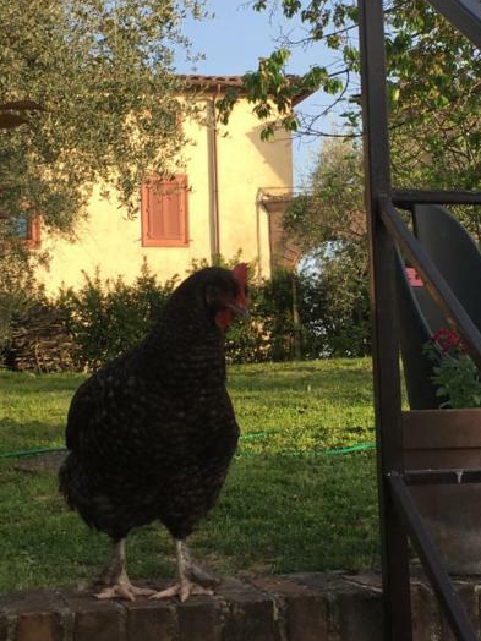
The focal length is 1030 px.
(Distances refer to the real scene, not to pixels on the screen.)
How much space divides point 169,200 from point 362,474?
15438 millimetres

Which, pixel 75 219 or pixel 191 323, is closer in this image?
pixel 191 323

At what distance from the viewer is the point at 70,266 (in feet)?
59.4

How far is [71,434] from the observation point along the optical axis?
8.32 feet

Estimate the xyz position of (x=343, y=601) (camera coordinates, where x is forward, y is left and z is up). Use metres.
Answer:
(1.94, -0.19, -0.52)

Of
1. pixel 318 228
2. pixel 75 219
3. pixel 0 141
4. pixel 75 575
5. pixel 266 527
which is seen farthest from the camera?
pixel 318 228

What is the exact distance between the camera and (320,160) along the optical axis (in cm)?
2219

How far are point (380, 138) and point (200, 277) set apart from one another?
2.07 ft

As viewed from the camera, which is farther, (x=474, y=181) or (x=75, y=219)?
(x=75, y=219)

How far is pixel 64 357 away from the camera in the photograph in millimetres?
16651

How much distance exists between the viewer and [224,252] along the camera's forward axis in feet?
67.2

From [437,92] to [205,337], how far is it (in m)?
8.54

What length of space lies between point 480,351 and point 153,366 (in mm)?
1014

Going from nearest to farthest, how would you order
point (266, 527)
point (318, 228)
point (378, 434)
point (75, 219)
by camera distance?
1. point (378, 434)
2. point (266, 527)
3. point (75, 219)
4. point (318, 228)

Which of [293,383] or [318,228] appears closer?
[293,383]

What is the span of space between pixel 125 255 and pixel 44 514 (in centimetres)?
1525

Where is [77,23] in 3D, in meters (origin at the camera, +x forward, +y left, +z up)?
(9.97, 1.60, 2.91)

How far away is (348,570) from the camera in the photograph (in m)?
2.28

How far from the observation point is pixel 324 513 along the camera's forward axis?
376 centimetres

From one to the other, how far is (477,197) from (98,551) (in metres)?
1.84

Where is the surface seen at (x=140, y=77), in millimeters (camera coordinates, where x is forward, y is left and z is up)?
(10275, 1013, 2450)

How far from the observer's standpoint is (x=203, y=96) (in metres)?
13.5

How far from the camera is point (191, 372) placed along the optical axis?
2.29 meters
